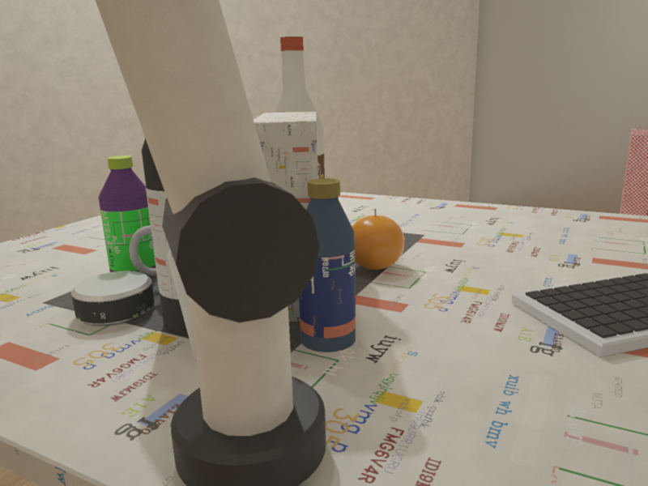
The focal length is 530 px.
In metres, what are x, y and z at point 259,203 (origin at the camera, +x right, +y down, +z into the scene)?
(-0.034, -0.021, 0.283)

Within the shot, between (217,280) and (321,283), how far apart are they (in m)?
0.21

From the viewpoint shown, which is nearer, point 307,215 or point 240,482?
point 307,215

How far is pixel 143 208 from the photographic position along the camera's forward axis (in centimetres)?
68.7

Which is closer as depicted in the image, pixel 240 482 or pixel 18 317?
pixel 240 482

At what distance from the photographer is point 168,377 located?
0.47 m

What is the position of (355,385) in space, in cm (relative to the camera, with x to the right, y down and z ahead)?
(2.6, 12.0, 44.8)

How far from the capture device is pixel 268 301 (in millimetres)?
300

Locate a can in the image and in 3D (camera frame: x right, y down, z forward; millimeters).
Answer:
(112,298), at (-223, 59, 563)

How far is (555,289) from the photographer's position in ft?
1.96

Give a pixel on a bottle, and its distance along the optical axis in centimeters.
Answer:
[125,215], 67.4 centimeters

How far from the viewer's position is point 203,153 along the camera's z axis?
278 millimetres

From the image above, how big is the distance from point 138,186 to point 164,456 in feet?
1.33

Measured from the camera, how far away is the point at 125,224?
2.222ft

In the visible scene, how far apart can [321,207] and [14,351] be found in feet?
1.10

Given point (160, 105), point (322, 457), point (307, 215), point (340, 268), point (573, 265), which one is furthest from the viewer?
point (573, 265)

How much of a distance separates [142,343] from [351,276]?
22.3 centimetres

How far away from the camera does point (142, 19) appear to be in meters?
0.25

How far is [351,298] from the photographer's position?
0.50 meters
